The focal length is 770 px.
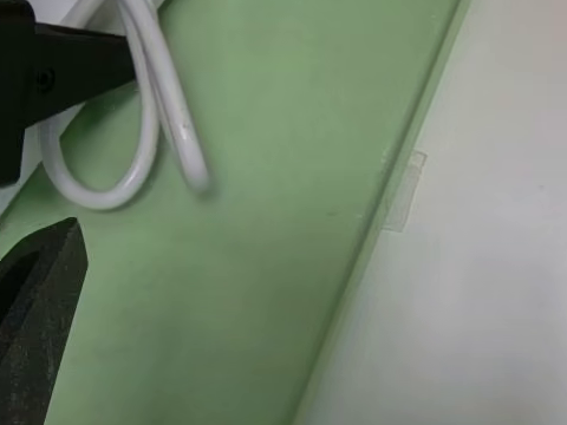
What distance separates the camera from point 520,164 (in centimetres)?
24.9

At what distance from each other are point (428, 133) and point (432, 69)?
2.5cm

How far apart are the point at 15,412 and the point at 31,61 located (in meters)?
0.131

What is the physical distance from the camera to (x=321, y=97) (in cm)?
27.1

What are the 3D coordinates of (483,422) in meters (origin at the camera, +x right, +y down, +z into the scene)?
(0.056, 0.059, 0.209)

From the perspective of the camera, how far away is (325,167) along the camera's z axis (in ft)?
0.841

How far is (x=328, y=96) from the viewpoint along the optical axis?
270 mm

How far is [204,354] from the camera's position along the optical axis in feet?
0.753

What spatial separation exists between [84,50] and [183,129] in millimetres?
37

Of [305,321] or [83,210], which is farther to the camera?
[83,210]

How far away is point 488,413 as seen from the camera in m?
0.210

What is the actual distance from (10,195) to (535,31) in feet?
0.620

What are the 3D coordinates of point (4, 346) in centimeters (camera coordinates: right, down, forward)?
(-3.2, 1.6, 8.9)

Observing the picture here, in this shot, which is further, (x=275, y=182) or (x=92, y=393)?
(x=275, y=182)

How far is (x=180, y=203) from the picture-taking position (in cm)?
25.7

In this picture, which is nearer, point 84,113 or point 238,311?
point 238,311

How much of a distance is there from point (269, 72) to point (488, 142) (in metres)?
0.081

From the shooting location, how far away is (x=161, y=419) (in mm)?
221

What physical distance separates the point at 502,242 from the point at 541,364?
40 mm

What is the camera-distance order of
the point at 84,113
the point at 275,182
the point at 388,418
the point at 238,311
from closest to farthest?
the point at 388,418, the point at 238,311, the point at 275,182, the point at 84,113

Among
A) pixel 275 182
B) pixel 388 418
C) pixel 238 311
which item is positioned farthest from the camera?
pixel 275 182

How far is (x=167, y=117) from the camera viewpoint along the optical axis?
0.810 feet

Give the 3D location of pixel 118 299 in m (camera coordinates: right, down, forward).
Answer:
(-0.052, 0.028, 0.243)
